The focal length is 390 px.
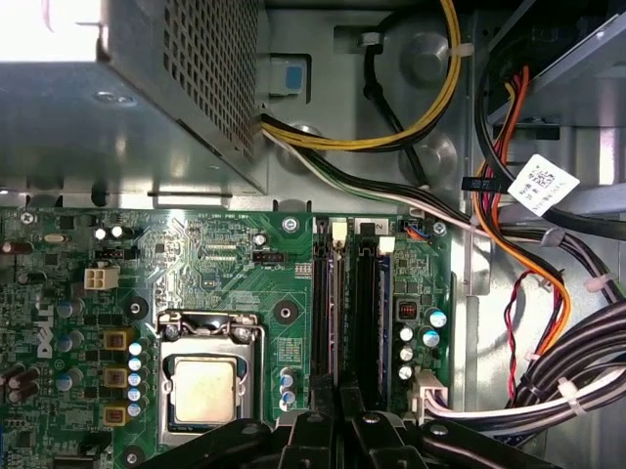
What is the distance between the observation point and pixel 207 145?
100mm

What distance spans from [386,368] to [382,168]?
96 mm

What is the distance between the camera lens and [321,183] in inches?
7.78

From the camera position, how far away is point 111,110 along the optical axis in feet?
0.228

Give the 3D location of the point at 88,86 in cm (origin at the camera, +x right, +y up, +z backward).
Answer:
(-3.4, 2.3, -5.8)

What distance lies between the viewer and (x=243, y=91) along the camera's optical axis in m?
0.140

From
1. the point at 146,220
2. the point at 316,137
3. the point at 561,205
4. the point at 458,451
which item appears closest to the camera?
the point at 458,451

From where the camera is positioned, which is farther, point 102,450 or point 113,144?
point 102,450

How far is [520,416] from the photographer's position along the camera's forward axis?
0.423 ft

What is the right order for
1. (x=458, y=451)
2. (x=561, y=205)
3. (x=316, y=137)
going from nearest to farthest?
(x=458, y=451), (x=561, y=205), (x=316, y=137)

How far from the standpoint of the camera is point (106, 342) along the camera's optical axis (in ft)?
0.608

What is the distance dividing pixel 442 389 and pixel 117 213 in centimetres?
17.4

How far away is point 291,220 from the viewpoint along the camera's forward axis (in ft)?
0.626

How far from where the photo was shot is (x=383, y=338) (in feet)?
0.546

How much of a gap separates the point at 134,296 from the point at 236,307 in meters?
0.051

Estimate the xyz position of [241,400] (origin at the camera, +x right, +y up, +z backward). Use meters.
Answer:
(-0.034, -0.078, -0.186)

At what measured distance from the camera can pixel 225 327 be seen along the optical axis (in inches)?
7.43

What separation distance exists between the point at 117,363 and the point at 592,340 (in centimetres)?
20.1

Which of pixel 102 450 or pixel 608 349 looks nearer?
pixel 608 349

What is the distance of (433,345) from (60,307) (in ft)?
0.587

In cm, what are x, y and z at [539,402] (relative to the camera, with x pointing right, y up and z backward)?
(7.7, -5.5, -12.9)

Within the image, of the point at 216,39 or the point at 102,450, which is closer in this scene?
the point at 216,39

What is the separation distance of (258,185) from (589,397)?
0.475 ft
